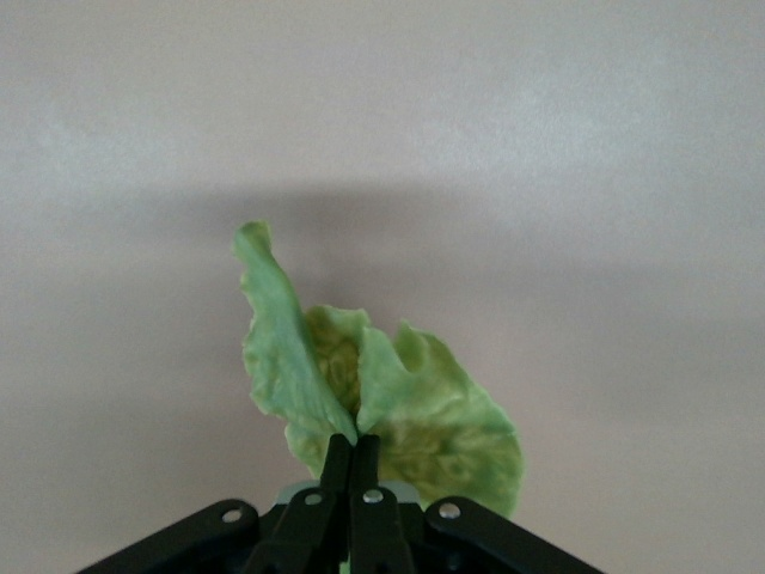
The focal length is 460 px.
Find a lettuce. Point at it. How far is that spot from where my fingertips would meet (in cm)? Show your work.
Where the fingertips would meet: pixel (354, 457), depth ≈ 16.4 cm
Lettuce: pixel (328, 371), depth ≈ 16.2 cm
Forward = object depth - fingertip depth = 16.2 - 16.4 = -0.2 cm
Right of the fingertips ≈ -0.9 cm
Down from the fingertips ≈ -3.1 cm
Total distance = √(forward² + right² + down²) = √((-0.2)² + (-0.9)² + (-3.1)²) = 3.2 cm
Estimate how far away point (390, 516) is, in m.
0.11
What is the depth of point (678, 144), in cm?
26.5
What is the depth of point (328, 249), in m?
0.30
